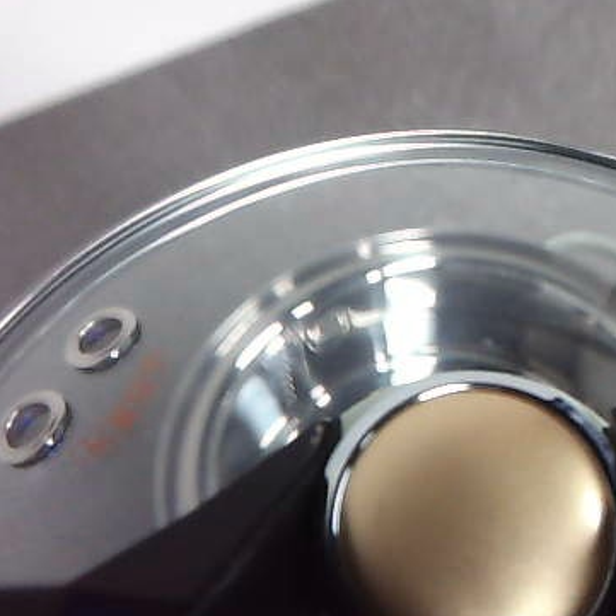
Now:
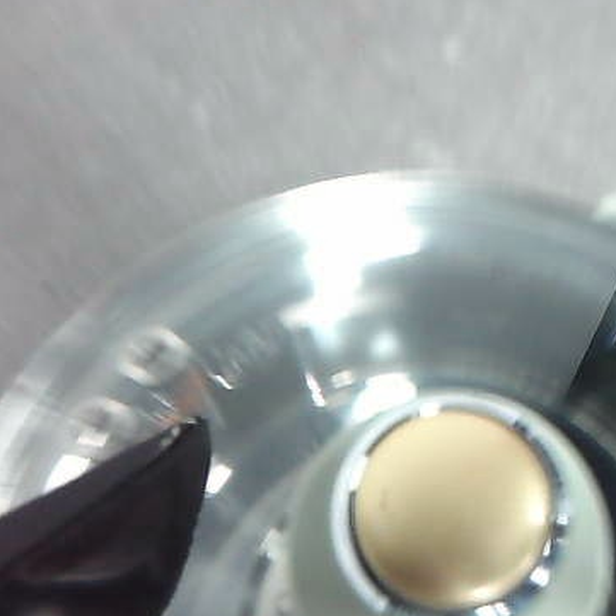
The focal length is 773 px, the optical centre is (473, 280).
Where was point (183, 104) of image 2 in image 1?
hidden
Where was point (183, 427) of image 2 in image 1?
on the gripper
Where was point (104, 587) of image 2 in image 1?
on the gripper
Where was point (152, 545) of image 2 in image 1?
on the gripper
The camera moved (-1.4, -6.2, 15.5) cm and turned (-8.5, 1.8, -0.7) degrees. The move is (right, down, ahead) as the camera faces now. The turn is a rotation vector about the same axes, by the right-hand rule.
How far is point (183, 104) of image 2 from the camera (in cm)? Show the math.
In image 1: hidden, so can't triangulate
Estimated depth ≈ 45.5 cm
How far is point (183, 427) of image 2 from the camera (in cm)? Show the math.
In image 1: it moves with the camera, so can't triangulate
Estimated depth ≈ 12.3 cm
